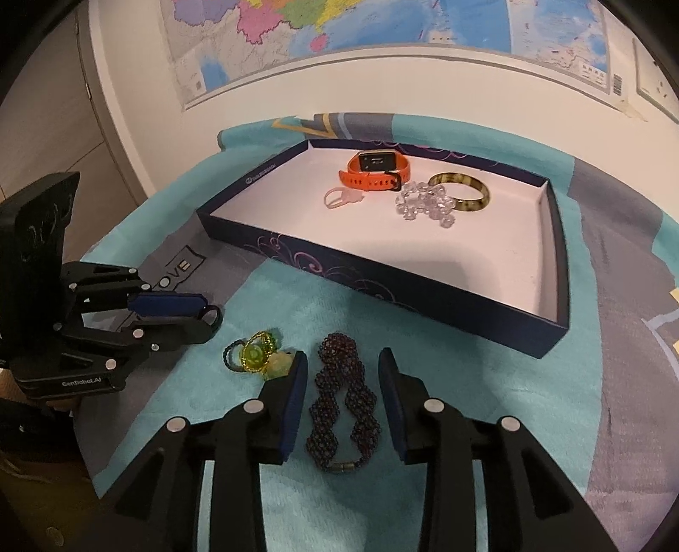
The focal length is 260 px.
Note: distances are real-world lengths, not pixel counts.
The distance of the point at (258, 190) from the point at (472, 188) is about 0.229 m.
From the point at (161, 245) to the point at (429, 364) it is 0.307 m.
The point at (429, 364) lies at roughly 0.125 m from the camera.
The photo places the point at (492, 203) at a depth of 0.203 m.
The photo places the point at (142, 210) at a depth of 0.361 m.
